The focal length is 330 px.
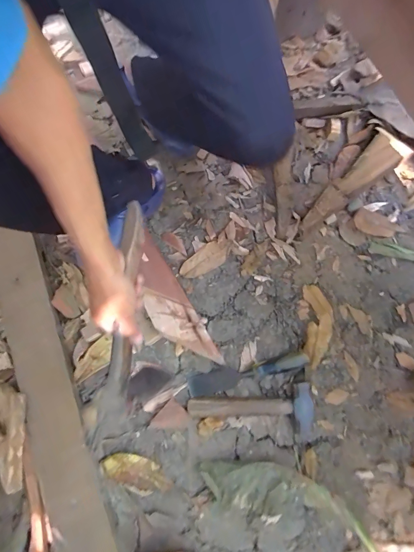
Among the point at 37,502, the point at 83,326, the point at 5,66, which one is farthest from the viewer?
the point at 83,326

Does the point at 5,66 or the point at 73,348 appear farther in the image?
the point at 73,348

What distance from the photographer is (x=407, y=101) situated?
0.459 meters

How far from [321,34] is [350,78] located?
18.2 cm

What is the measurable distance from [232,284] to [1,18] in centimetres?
55.4

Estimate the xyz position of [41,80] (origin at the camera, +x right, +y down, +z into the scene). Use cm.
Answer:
(-15.5, -18.4, 30.7)

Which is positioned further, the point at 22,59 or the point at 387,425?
the point at 387,425

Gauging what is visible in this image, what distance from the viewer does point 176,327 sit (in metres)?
0.658

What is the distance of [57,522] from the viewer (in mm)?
538

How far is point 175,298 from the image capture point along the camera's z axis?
67.0 cm

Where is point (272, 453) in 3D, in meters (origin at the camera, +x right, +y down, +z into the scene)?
(0.123, 0.336, 0.620)

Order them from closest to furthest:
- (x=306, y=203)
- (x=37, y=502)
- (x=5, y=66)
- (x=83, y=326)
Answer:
(x=5, y=66) < (x=37, y=502) < (x=83, y=326) < (x=306, y=203)

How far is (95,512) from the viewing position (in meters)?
0.542

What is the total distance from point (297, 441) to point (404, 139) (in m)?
0.723

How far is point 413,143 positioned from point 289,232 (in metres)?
0.390

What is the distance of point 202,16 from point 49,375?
0.617m

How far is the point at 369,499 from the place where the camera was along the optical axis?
58.9 centimetres

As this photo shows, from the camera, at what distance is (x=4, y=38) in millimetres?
272

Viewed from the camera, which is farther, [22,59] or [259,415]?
[259,415]

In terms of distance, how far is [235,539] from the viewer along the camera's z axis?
1.912 feet

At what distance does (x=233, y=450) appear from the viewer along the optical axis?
628 millimetres

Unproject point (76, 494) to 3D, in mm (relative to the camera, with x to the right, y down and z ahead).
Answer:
(-216, 363, 542)

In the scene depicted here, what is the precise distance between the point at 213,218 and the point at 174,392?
389 millimetres
